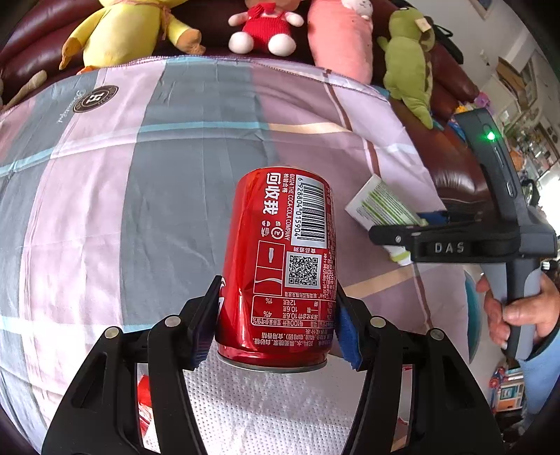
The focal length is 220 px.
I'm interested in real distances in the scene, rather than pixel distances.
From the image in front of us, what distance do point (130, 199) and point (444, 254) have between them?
249 millimetres

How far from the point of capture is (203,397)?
0.104m

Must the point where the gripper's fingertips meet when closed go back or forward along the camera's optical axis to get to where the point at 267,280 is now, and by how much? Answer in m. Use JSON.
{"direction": "back", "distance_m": 0.043}

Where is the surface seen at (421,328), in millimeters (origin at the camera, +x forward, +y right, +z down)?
(184, 168, 115)

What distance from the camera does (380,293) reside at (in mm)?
190

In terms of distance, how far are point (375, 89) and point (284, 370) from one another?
48.5 centimetres

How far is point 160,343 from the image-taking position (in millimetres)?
60

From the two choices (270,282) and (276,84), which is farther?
(276,84)

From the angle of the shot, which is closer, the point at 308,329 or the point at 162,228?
the point at 308,329

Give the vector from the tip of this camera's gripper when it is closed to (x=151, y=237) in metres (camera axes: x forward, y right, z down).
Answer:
(0.024, -0.098, -0.027)

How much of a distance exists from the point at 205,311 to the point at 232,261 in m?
0.025

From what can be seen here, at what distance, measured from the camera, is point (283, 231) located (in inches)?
3.72

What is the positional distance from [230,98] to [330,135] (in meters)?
0.148

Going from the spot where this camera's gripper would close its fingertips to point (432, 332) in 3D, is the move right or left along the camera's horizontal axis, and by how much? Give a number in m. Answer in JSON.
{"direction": "right", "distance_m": 0.063}

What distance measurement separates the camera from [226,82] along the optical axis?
271 mm

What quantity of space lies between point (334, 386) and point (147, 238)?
0.198 metres

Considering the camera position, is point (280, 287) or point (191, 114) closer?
point (280, 287)

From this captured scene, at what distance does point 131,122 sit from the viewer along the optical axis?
0.197 m

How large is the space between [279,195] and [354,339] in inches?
2.84

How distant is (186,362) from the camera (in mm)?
62

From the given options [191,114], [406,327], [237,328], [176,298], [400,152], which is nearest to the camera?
[237,328]

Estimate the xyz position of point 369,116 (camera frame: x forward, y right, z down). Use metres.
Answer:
(0.314, 0.166, -0.194)

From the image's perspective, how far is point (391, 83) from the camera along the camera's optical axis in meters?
0.597

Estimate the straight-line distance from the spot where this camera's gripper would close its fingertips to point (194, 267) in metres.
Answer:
0.065

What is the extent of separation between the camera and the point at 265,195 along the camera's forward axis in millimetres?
102

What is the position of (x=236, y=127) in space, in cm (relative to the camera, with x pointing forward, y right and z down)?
(23.2, -4.3, -11.8)

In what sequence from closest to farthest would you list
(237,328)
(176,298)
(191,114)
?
1. (237,328)
2. (176,298)
3. (191,114)
